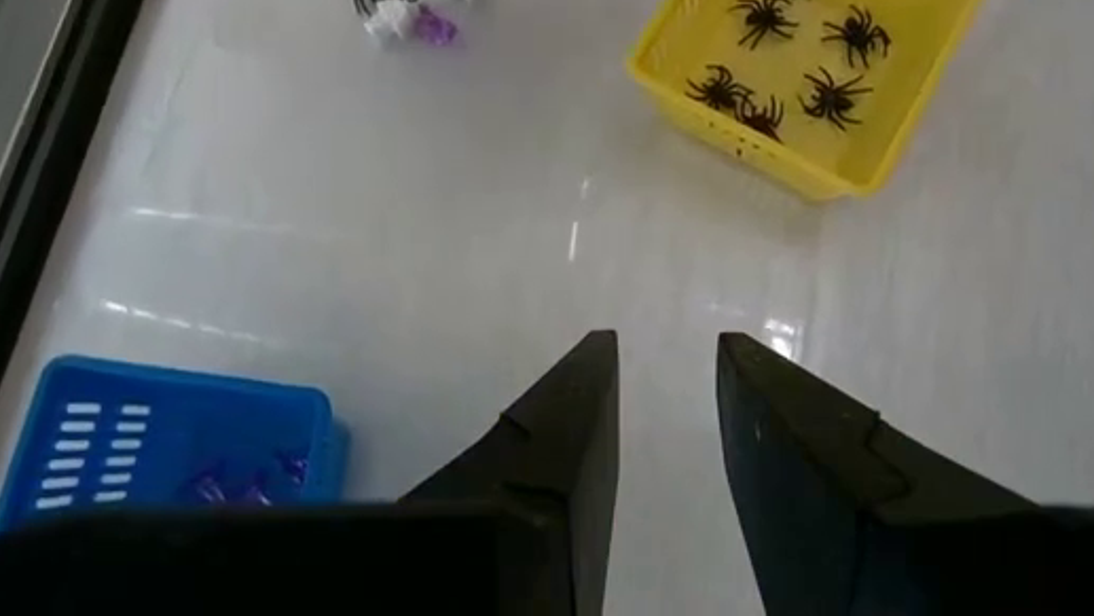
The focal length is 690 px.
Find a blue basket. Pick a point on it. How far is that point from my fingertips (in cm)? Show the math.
Where the fingertips would meet: pixel (670, 361), depth ≈ 11.0 cm
Blue basket: pixel (159, 447), depth ≈ 29.3 cm
Forward = object depth - fingertip depth = 29.3 - 11.0 = 18.3 cm
Right of the fingertips ≈ -20.3 cm
Down from the fingertips ≈ 7.0 cm
Total distance = √(forward² + right² + down²) = √(18.3² + (-20.3)² + 7.0²) = 28.2 cm
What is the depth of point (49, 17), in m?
0.337
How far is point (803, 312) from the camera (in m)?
0.308
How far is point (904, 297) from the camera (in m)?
0.308
